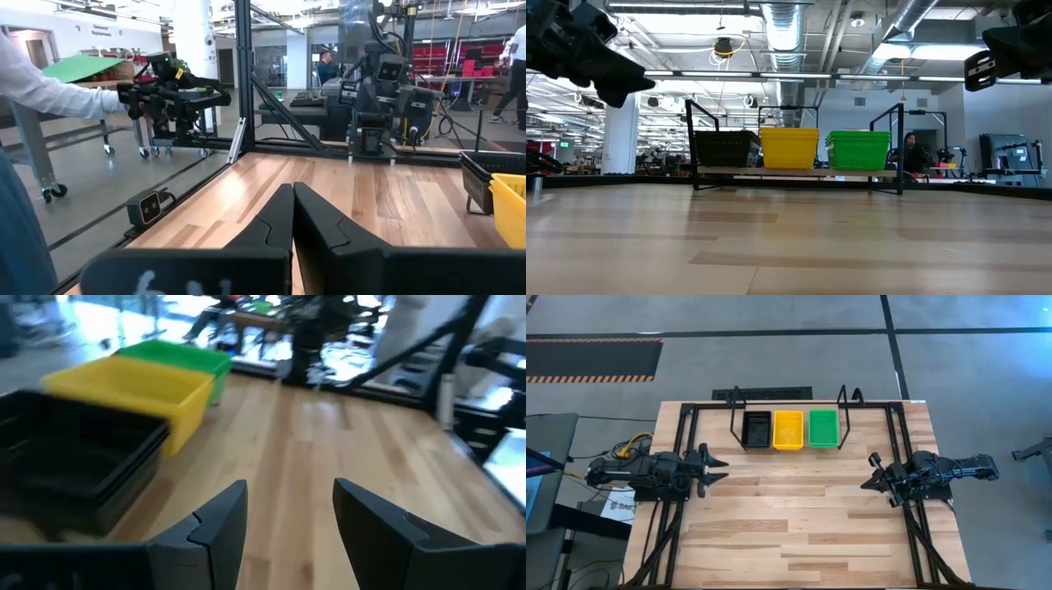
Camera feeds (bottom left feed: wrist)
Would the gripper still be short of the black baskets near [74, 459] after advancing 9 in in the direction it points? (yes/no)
No.

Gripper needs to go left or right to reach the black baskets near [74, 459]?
Left.

